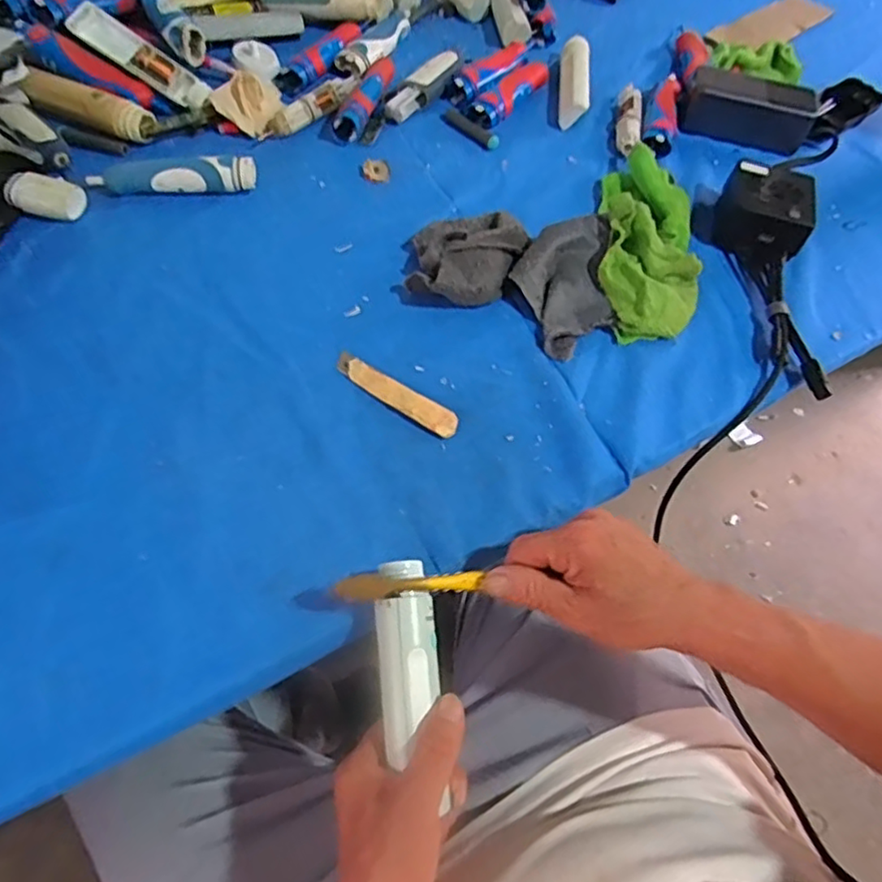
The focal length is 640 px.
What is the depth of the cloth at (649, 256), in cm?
57.6
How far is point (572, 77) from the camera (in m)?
0.69
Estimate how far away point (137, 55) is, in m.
0.62
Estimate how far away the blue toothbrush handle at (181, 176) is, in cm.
57.9
